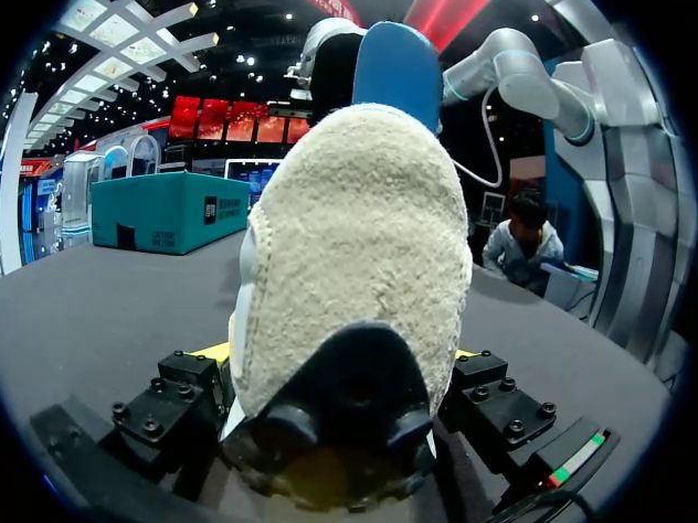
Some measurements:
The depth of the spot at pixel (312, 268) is 4.9 cm.
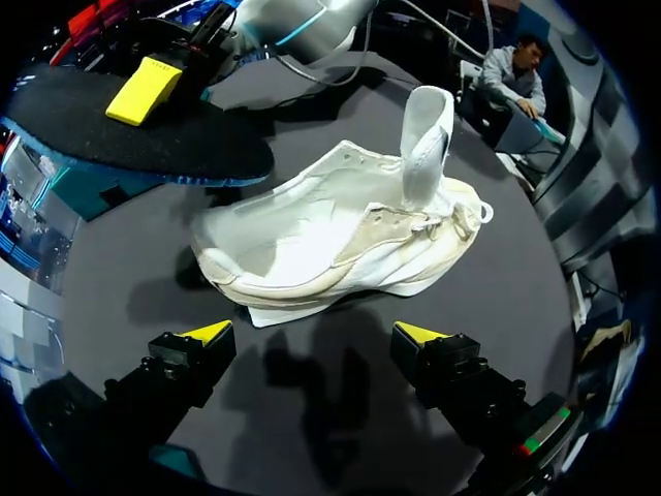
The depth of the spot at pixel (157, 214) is 26.2 cm.
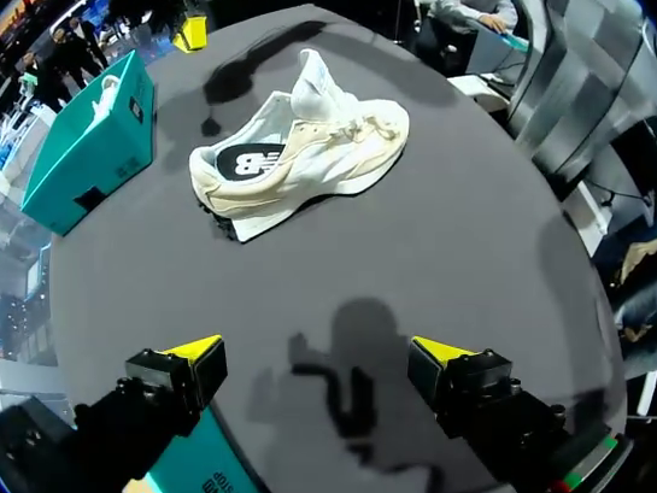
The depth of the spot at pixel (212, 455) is 19.1 cm.
